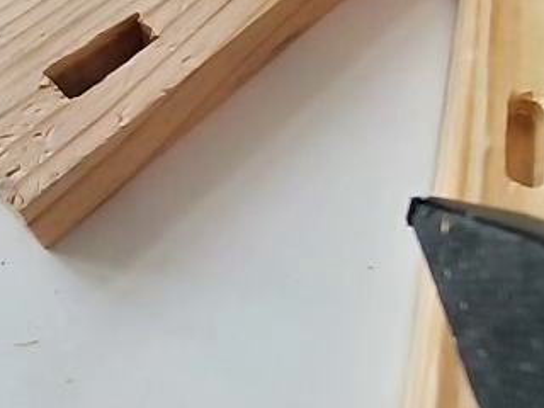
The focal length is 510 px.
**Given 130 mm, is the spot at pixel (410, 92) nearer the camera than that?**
Nope.

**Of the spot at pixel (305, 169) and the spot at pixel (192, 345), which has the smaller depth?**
spot at pixel (192, 345)

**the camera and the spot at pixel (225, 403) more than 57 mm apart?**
Yep.

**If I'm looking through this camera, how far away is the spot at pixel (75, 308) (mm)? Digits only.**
132

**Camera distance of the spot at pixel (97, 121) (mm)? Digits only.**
133

